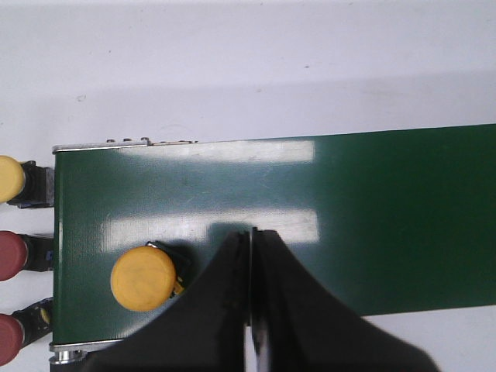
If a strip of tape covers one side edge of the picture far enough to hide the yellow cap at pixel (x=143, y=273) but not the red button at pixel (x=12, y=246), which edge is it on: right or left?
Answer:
Right
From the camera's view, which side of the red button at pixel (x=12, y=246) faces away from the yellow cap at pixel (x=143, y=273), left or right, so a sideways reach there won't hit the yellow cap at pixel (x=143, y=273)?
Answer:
Left
